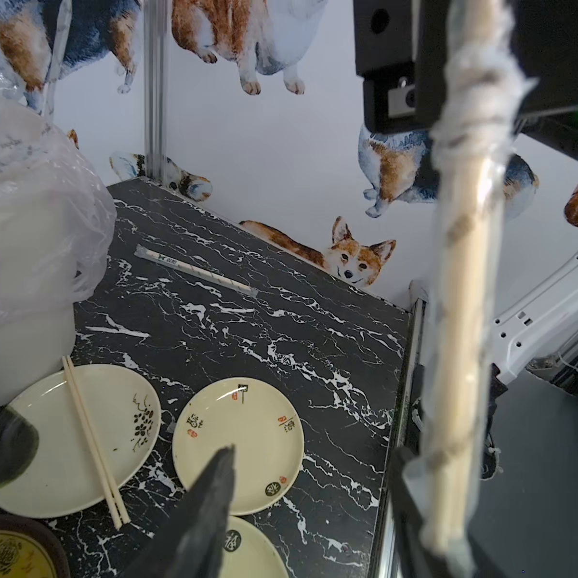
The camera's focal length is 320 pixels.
The axial distance from the jaws to the cream plate seen at <240, 414> is 233 mm.
The sideways correction needed to align the end effector with the cream plate seen at <240, 414> is 95 mm to the left.
